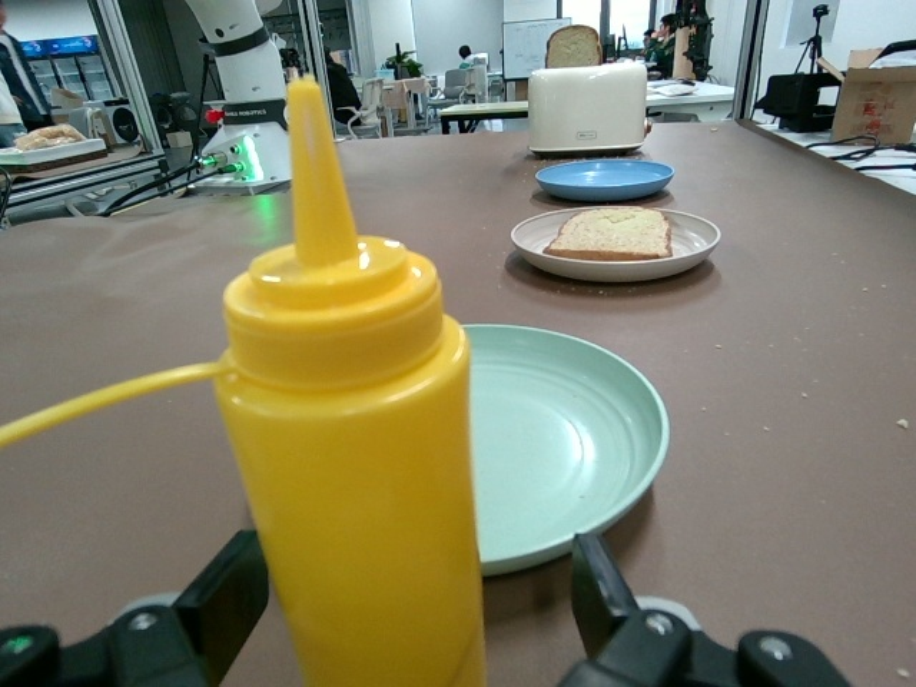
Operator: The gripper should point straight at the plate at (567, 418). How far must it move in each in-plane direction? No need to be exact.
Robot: The move is 7 centimeters to the right and 0 centimeters up.
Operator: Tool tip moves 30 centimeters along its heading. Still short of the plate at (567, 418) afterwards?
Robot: no
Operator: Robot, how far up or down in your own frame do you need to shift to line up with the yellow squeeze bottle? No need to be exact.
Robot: 6 centimeters up.
